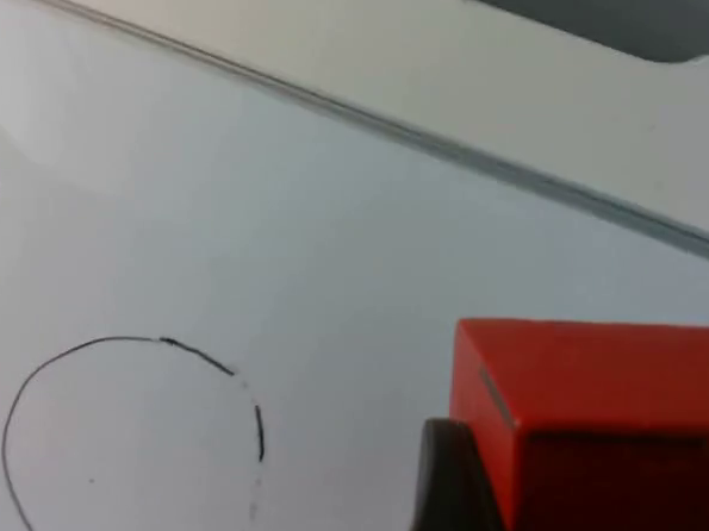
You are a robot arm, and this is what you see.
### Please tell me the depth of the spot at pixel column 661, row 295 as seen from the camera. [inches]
16.6 inches

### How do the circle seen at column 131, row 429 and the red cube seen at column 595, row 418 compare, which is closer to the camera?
The red cube

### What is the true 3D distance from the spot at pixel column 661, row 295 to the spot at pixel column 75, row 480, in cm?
33.7 centimetres

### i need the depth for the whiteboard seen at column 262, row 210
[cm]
43.6 centimetres

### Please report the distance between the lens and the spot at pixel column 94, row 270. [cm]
41.9 centimetres

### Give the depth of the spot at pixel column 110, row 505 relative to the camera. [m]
0.370 metres

